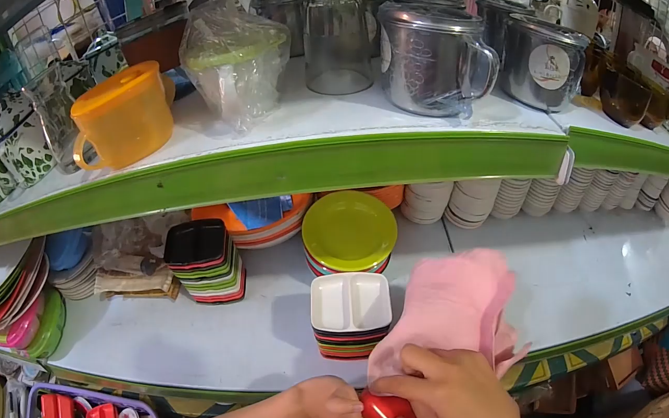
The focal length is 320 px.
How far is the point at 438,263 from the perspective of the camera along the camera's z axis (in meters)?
0.339

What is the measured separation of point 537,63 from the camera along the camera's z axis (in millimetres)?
230

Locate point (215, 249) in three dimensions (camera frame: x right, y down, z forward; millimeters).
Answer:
(-173, 56, 440)

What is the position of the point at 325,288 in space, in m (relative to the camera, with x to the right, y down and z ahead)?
(-0.011, 0.100, 0.398)

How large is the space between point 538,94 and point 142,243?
590 mm

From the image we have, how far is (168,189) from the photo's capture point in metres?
0.242

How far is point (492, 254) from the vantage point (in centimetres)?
35.0

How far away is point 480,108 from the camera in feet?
0.857

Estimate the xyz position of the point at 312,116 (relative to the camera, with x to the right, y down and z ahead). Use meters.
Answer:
(-0.017, -0.077, 0.257)

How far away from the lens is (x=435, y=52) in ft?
0.730

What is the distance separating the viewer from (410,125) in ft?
0.785

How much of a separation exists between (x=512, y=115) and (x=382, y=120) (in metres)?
0.127

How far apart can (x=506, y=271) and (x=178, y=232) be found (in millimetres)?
459

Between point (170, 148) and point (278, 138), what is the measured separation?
97 millimetres

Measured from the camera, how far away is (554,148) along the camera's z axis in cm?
23.5

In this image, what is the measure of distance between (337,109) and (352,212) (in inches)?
9.81

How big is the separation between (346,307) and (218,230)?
22.4cm

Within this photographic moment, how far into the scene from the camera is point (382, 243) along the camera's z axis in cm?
48.7
